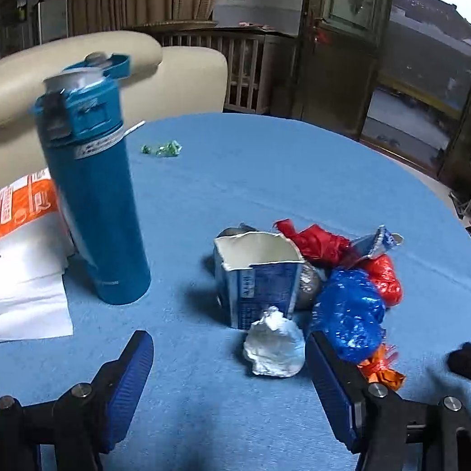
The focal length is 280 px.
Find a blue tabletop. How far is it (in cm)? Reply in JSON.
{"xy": [272, 170], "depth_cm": 48.6}
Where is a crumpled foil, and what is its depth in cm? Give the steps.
Position in the image: (275, 344)
Opposite edges: (252, 373), (296, 324)
Apparent size = √((296 − 252)² + (373 − 324)²) = 66 px
Real size ≈ 5.9 cm
Depth = focal length × real size ÷ apparent size = 280 × 5.9 ÷ 66 = 25.0 cm
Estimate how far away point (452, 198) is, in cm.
181.0
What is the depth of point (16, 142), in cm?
39.9
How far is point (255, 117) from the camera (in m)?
0.672
